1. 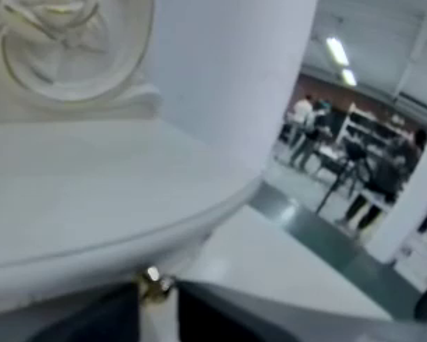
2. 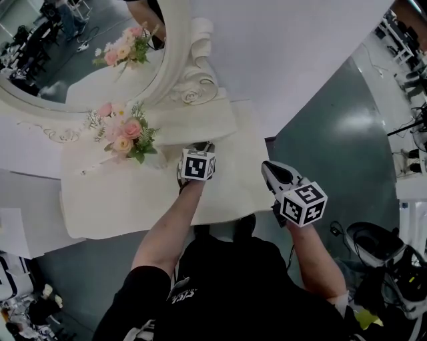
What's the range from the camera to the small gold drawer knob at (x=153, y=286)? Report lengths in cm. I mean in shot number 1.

around 9.3 cm

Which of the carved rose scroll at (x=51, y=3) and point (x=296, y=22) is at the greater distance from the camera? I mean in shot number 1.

point (x=296, y=22)

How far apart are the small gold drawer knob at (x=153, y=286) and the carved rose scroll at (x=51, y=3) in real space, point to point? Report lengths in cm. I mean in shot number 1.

around 17.2 cm

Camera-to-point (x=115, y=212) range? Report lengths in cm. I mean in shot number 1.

around 7.3 cm

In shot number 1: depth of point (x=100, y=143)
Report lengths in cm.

around 12.5 cm

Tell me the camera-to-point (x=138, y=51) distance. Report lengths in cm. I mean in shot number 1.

around 15.6 cm

